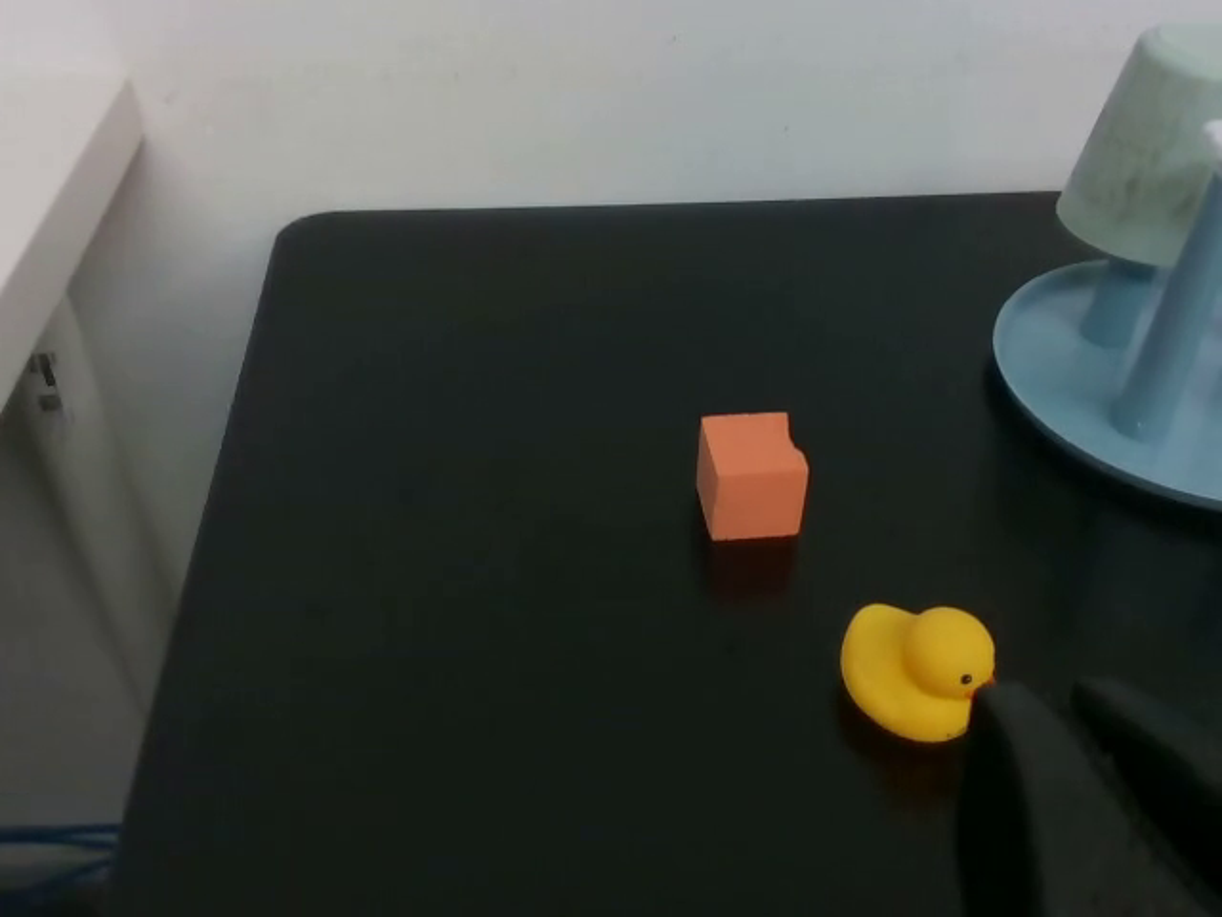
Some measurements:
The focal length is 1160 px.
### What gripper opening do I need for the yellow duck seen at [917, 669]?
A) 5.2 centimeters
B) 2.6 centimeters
A) 5.2 centimeters

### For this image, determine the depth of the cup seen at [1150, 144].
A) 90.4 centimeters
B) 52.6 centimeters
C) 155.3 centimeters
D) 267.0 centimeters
B) 52.6 centimeters

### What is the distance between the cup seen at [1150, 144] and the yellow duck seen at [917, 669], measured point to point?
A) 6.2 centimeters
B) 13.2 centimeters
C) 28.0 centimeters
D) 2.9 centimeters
C) 28.0 centimeters

